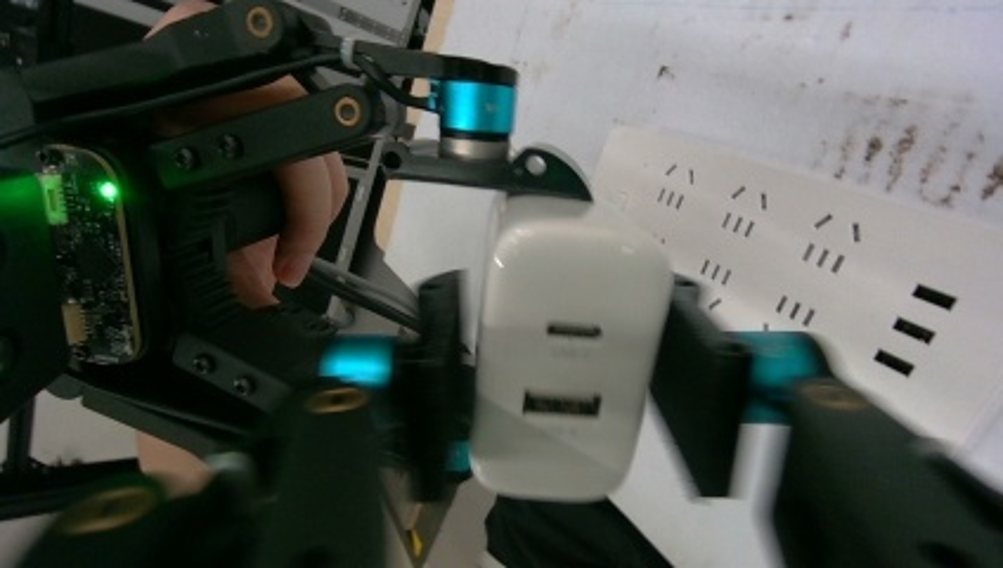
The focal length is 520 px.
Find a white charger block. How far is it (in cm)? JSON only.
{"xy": [580, 273], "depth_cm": 8.3}
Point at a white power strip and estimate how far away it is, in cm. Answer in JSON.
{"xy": [845, 266], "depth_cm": 21.0}
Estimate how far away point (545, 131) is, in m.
0.402
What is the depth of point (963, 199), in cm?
20.5
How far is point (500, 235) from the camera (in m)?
0.084
